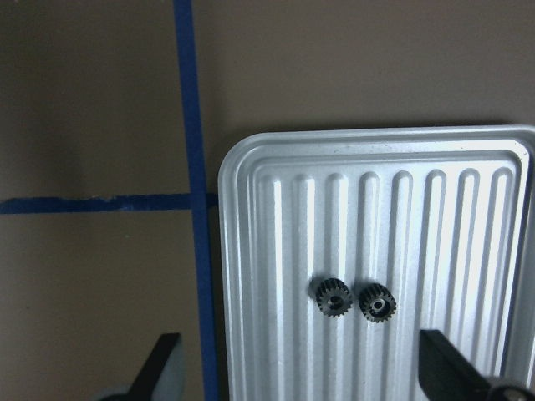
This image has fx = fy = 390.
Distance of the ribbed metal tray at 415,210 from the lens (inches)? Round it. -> 10
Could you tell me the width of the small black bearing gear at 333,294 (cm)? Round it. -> 2
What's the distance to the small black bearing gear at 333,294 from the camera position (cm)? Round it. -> 24
